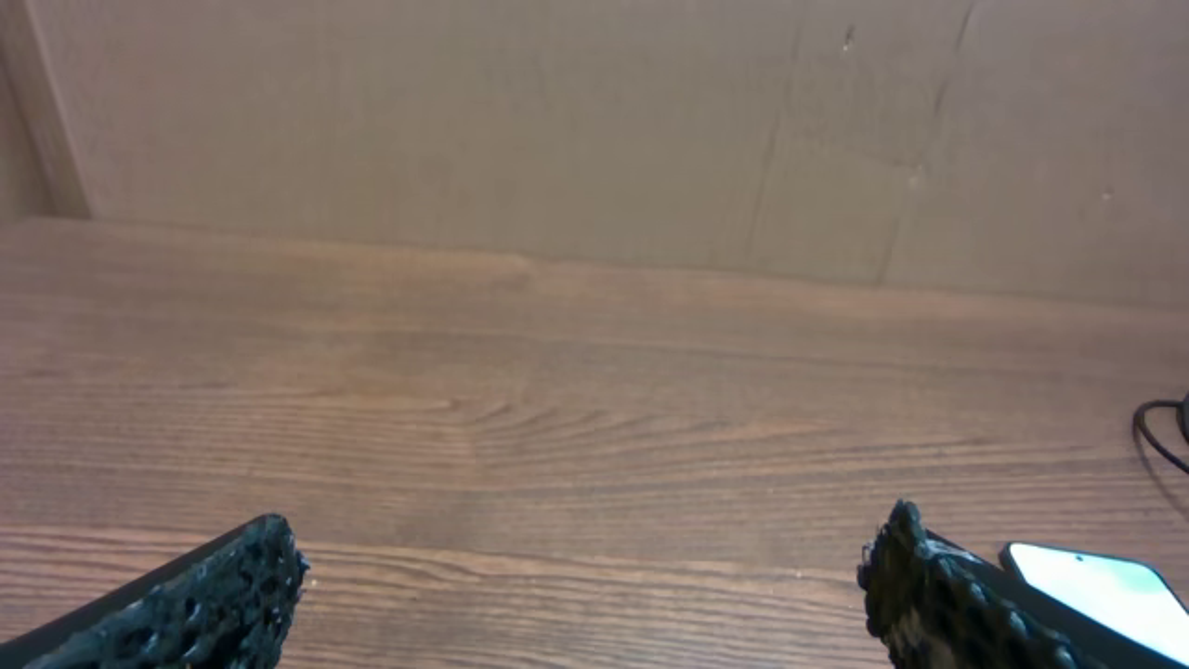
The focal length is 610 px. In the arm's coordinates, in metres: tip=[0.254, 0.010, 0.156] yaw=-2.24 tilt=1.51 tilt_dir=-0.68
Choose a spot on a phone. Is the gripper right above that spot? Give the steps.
Phone: at (1111, 588)
Where the gripper would land: below the image
Error right in the image ~ 0.277 m
Error up in the image ~ 0.133 m
Image right, in the arm's axes = (cos(yaw), sin(yaw)) = (cos(-2.24), sin(-2.24)) = (-0.620, -0.784)
Image up, in the arm's axes = (-sin(yaw), cos(yaw)) = (0.784, -0.620)
Move = error right * image right + error up * image up = 0.277 * (-0.620, -0.784) + 0.133 * (0.784, -0.620) = (-0.067, -0.300) m
Goal = tip + move = (0.254, 0.010) + (-0.067, -0.300) = (0.187, -0.290) m
Length of the move = sqrt((-0.067)**2 + (-0.300)**2) = 0.307 m
Lined up (within 0.02 m)? 0.307 >= 0.02, so no
